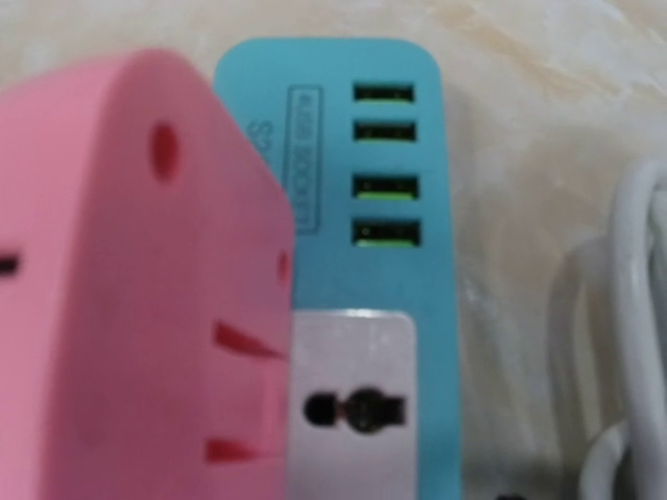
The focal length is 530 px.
[request] Please report the distance between the lens and the surface at (517, 229).
1) 1 in
2) 2 in
3) 3 in
4) 5 in
[reply] 4
[request] What's the spatial distance between the surface at (164, 40) and the surface at (371, 194)?
1) 2 in
2) 4 in
[reply] 2
[request] Tell me the distance between the surface at (600, 464) and the surface at (517, 229). Round it.
[reply] 2 in
[request] Find the depth of the surface at (571, 118).
1) 17 in
2) 6 in
3) 10 in
[reply] 2
[request] Camera-to-surface at (600, 464) range?
1) 4 in
2) 2 in
3) 1 in
4) 3 in
[reply] 1
[request] I'd like the distance from the camera to the surface at (319, 42).
1) 2 in
2) 3 in
3) 4 in
[reply] 3
[request] From the camera's point of view, which is nearer: the surface at (371, 194) or the surface at (164, 40)?
1) the surface at (371, 194)
2) the surface at (164, 40)
[reply] 1
